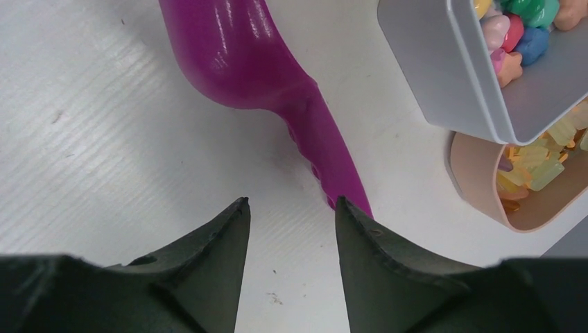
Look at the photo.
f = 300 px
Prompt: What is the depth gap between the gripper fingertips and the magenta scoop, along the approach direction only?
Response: 0.8 inches more.

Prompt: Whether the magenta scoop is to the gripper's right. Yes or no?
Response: no

